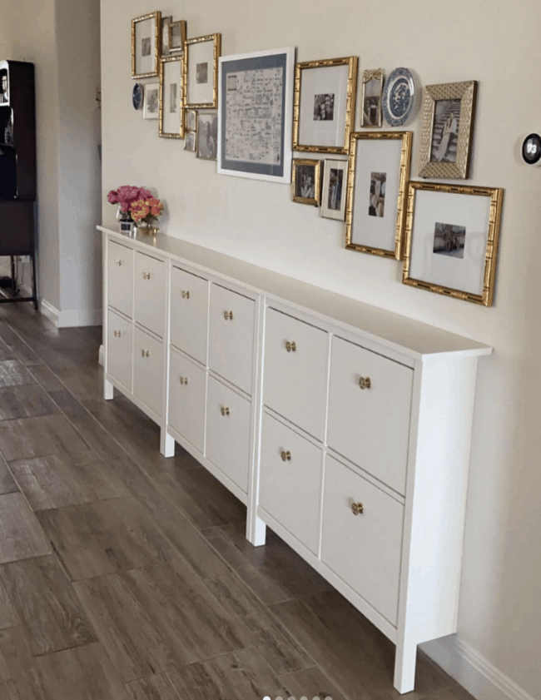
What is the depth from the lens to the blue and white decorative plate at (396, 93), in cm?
238.5
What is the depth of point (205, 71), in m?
3.617
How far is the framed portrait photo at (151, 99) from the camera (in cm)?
420.3
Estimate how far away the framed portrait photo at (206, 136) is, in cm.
364.8
